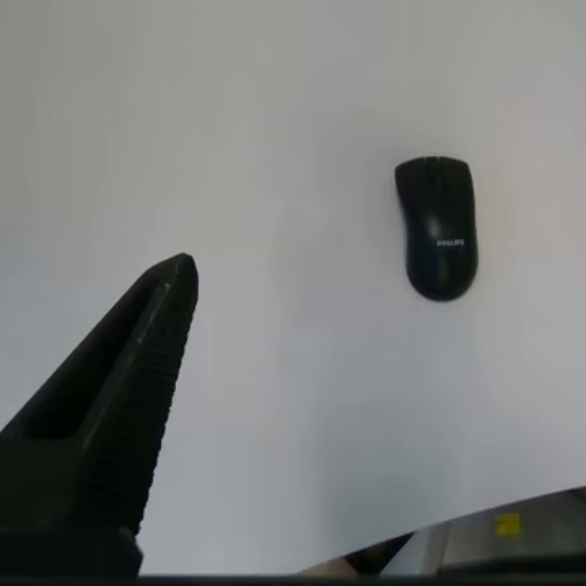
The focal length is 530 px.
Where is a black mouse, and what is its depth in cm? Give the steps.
Position in the image: (433, 178)
Edge pixels: (431, 157), (449, 300)
Span in pixels = sqrt((449 - 431)**2 + (300 - 157)**2) = 144 px
Real span ~ 10.9 cm
Distance = focal length * real span / span in pixels = 530 * 10.9 / 144 = 40.1 cm
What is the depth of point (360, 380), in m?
0.387
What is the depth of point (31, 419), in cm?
7.6
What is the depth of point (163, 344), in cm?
9.9
